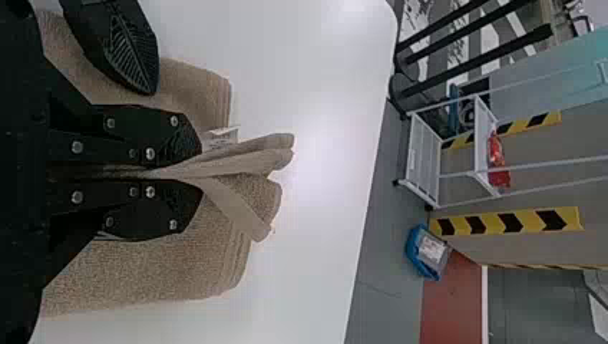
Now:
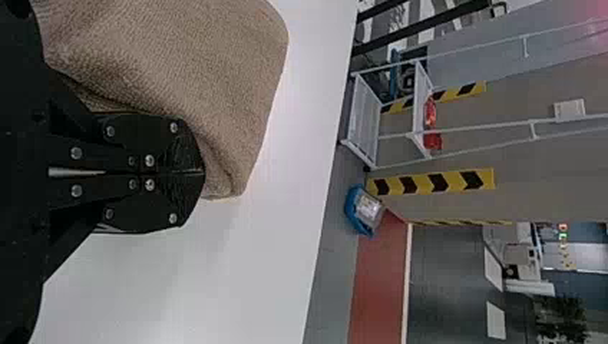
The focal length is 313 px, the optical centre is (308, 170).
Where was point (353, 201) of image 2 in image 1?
[415, 242]
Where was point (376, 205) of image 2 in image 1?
[440, 247]
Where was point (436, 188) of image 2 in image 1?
[509, 229]
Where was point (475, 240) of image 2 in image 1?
[574, 285]
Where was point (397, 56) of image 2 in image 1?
[457, 91]
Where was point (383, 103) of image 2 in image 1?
[444, 140]
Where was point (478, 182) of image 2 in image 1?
[560, 223]
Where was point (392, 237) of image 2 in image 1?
[463, 281]
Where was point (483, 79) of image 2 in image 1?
[557, 108]
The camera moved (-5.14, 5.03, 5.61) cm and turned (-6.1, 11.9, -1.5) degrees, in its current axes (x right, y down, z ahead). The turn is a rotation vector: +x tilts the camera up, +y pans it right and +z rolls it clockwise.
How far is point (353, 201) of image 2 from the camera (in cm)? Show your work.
Same point in image 1: (415, 242)
Lens distortion: small
With the camera's turn undone = (415, 242) rotated by (6.1, -11.9, 1.5) degrees = (344, 207)
Shift in x = 344 − 353 = -9 px, too small to triangulate
Estimated depth ≈ 195.3 cm
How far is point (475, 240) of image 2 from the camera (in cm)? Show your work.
Same point in image 1: (574, 285)
Lens distortion: small
With the camera's turn undone = (574, 285) rotated by (6.1, -11.9, 1.5) degrees = (470, 241)
Shift in x = 470 − 475 = -5 px, too small to triangulate
Estimated depth ≈ 519.1 cm
